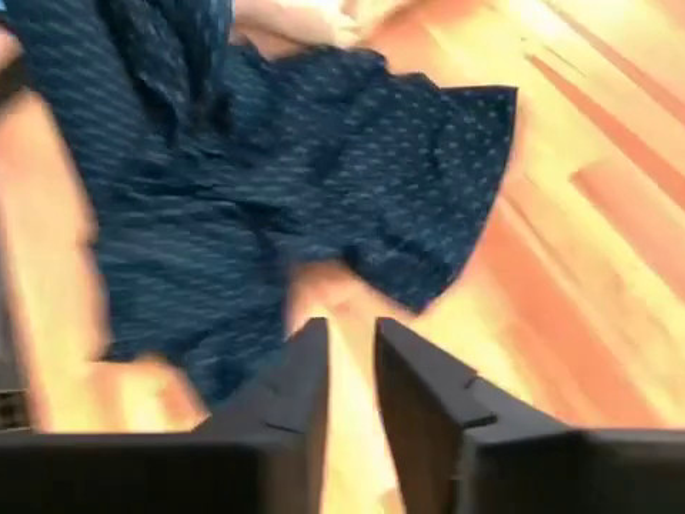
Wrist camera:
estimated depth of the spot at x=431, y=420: 2.8 inches
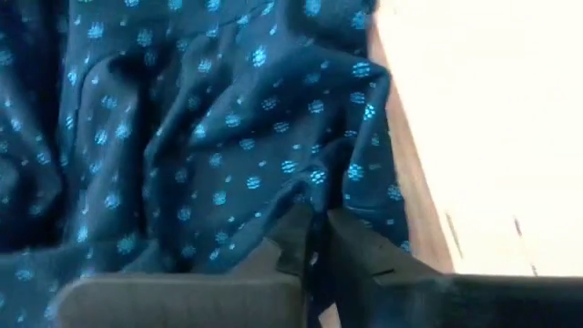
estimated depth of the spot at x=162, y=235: 4.4 inches
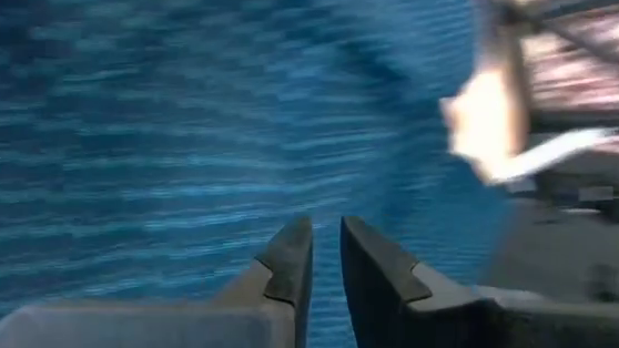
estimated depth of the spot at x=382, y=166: 12.4 inches
